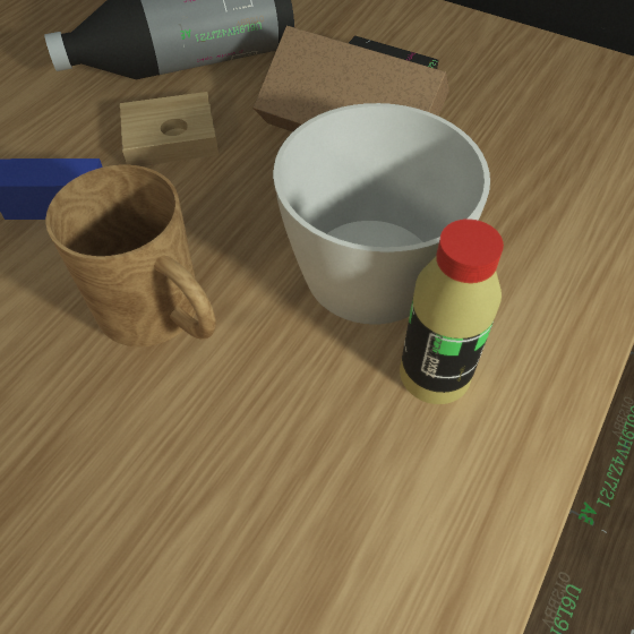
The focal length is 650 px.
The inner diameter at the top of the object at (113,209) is 7.0cm.
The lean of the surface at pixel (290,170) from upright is 7 degrees.
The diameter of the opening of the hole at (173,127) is 2.2cm.
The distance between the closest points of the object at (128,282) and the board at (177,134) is 10.4cm.
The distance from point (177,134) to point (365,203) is 17.4cm.
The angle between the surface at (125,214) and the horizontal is 89 degrees.
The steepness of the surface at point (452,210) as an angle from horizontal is 79 degrees.
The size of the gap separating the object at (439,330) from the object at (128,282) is 11.1cm.
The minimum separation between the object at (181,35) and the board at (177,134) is 3.6cm.
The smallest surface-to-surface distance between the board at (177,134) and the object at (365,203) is 11.6cm.
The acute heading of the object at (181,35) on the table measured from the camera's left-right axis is 20 degrees.
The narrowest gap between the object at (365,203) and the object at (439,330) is 0.6cm.
